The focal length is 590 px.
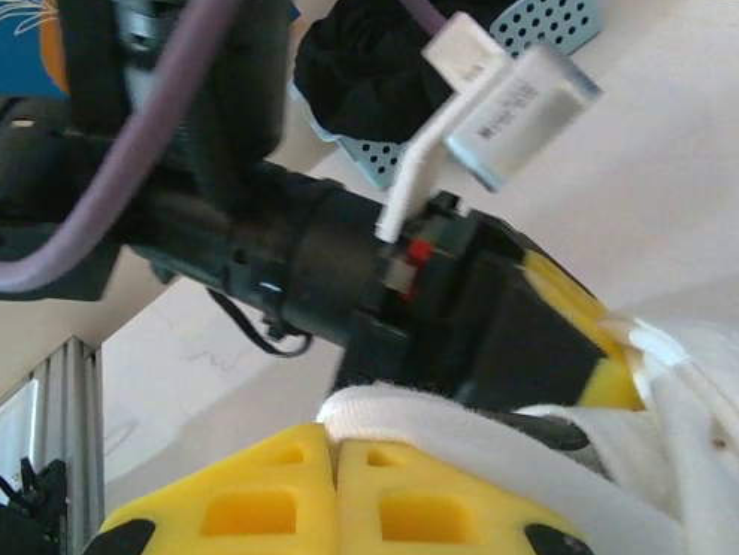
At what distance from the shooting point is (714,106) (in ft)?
1.436

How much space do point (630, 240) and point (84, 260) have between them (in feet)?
1.126

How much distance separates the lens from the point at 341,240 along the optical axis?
0.200m

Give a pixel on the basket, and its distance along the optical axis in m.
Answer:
(544, 8), 0.528 m

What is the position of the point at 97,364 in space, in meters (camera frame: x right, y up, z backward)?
(-0.330, -0.106, -0.696)

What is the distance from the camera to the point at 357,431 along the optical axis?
0.281 feet

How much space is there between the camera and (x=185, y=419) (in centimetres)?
52.8

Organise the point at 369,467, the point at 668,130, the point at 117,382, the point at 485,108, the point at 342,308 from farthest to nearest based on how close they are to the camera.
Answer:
the point at 117,382 → the point at 668,130 → the point at 342,308 → the point at 485,108 → the point at 369,467

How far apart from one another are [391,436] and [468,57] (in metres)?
0.134

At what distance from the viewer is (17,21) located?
0.560 m

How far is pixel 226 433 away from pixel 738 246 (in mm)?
392

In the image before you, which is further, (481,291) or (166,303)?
(166,303)

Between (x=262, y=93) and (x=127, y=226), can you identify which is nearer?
(x=262, y=93)

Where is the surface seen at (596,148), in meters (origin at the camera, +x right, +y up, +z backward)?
(0.180, 0.103, -0.474)

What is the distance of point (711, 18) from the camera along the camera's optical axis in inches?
19.54

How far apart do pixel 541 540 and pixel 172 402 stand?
1.774ft

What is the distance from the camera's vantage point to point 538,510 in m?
0.069

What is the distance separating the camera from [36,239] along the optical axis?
0.191m

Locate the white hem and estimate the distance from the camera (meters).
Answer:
[454, 425], 0.086 meters
